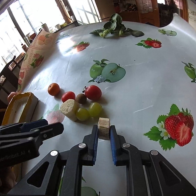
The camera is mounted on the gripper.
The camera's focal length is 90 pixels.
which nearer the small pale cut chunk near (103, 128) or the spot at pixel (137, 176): the spot at pixel (137, 176)
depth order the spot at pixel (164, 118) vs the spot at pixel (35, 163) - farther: the spot at pixel (35, 163)
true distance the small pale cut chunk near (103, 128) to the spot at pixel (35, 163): 198 mm
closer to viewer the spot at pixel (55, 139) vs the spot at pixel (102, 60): the spot at pixel (55, 139)
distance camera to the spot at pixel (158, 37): 241 mm
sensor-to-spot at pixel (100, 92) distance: 181 mm
